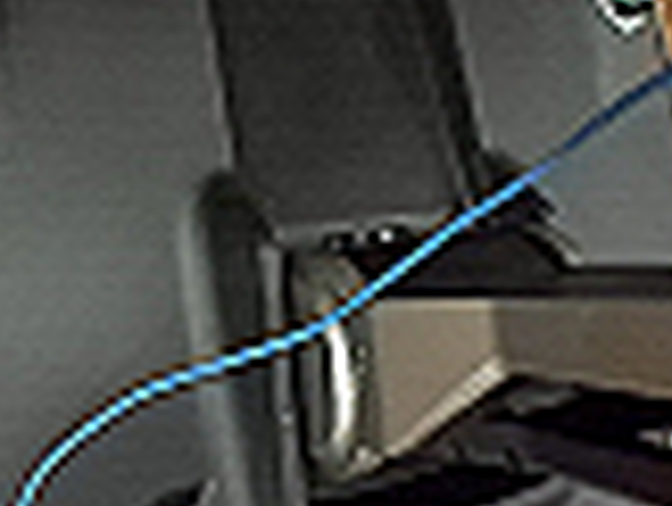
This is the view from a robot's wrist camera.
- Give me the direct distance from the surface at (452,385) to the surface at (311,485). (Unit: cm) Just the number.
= 14.8
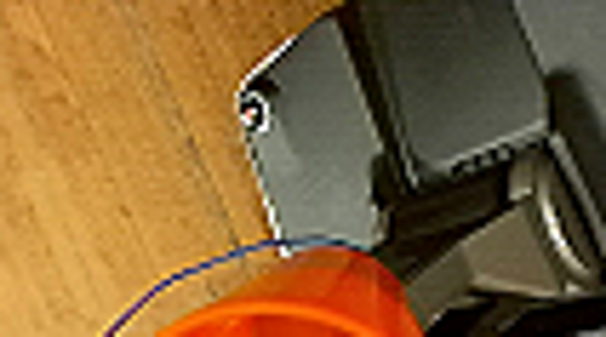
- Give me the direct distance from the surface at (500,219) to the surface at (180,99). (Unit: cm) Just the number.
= 102.1
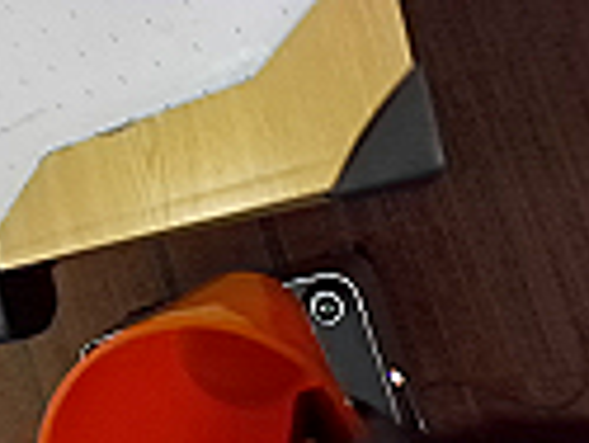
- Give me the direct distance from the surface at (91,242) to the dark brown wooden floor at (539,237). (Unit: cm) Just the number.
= 86.0
